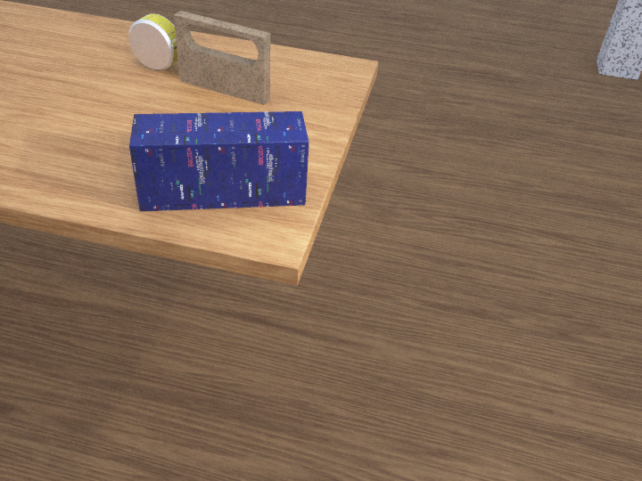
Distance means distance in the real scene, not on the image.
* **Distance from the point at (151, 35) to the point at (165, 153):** 14.6 inches
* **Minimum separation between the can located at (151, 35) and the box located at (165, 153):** 11.1 inches
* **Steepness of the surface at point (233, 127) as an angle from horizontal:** 0 deg
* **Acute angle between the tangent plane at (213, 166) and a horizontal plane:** 90 deg
